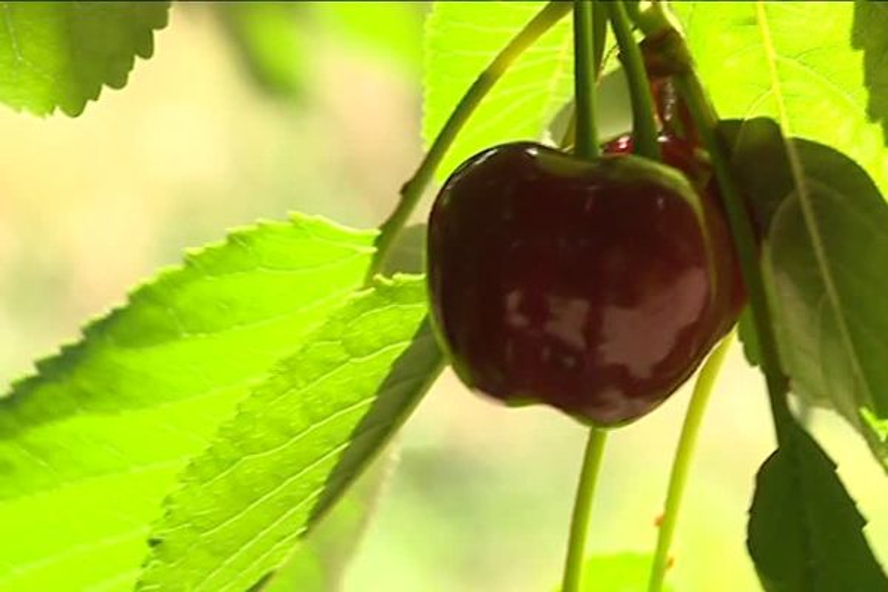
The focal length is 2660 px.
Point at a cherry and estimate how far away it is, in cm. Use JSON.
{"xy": [573, 278], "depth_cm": 22.3}
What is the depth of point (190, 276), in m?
0.264
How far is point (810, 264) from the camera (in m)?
0.247
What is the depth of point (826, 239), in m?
0.247
